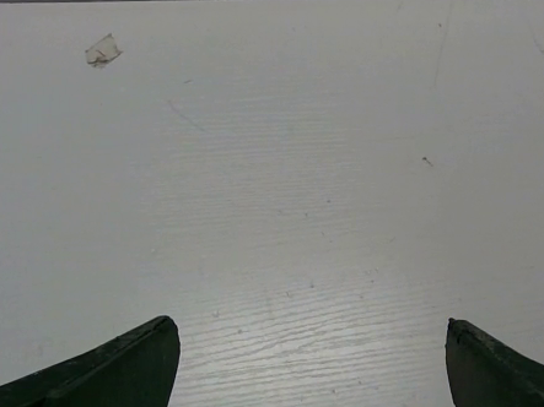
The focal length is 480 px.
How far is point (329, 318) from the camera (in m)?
0.332
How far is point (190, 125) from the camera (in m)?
0.361
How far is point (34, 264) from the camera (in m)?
0.314
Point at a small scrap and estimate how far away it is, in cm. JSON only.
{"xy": [102, 52], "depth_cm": 37.0}
